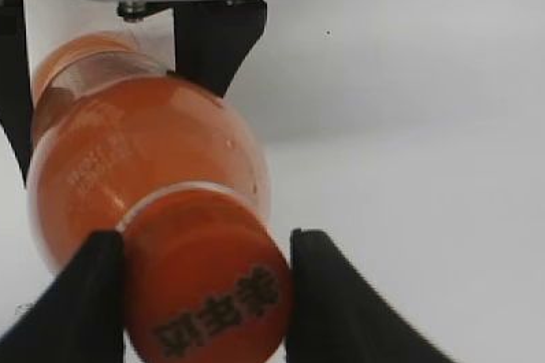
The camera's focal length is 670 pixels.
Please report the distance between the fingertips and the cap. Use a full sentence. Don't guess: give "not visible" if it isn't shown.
From the fingertips, the distance to the cap comes to 1.2 cm.

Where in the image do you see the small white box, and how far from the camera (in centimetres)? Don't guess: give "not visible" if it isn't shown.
not visible

